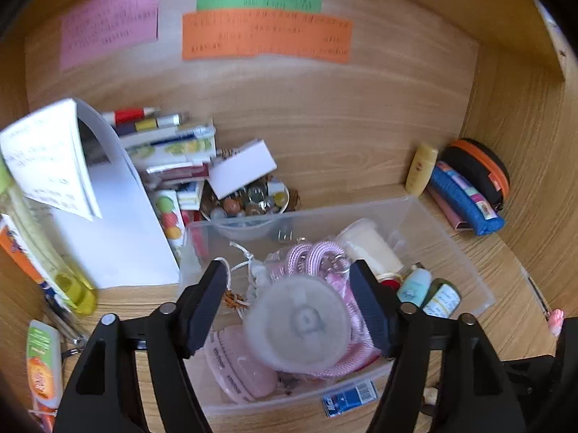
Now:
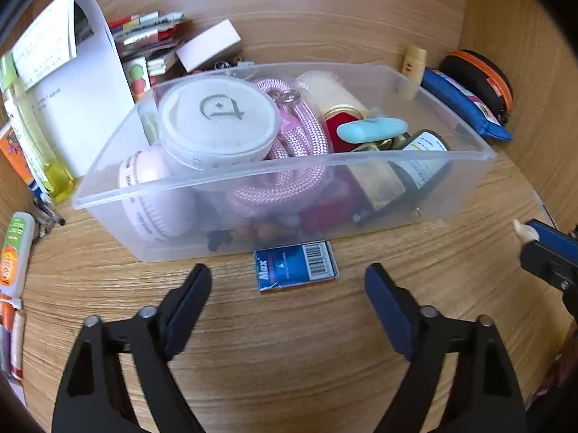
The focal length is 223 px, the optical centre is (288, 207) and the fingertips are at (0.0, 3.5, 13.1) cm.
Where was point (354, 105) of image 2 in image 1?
[394, 267]
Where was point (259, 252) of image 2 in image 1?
[325, 394]
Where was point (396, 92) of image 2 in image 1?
[418, 225]
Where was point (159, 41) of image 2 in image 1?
[192, 175]
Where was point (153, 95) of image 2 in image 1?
[191, 239]
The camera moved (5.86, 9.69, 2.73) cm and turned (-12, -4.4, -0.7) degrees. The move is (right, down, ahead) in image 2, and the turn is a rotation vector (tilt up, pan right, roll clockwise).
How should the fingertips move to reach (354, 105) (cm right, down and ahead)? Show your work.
In image 1: (394, 267)
Lens distortion: too large to triangulate
Depth by eye ≈ 15.5 cm
Right of the camera ≈ 5.1 cm
Down from the camera ≈ -7.9 cm
Offset = (right, down, depth) - fingertips = (5.1, -7.9, 15.5) - (0.0, 3.5, 13.1) = (5.1, -11.4, 2.4) cm
Between the fingers? no
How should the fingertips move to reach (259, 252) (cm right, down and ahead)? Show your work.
In image 1: (325, 394)
Lens distortion: too large to triangulate
Depth by eye ≈ 13.7 cm
Right of the camera = (x - centre x) * depth / focal length = (259 - 288) * 13.7 / 223 = -1.8 cm
Down from the camera = (y - centre y) * depth / focal length = (252 - 207) * 13.7 / 223 = 2.8 cm
Offset = (right, down, depth) - fingertips = (-1.8, 2.8, 13.7) - (0.0, 3.5, 13.1) = (-1.8, -0.7, 0.6) cm
Between the fingers? maybe
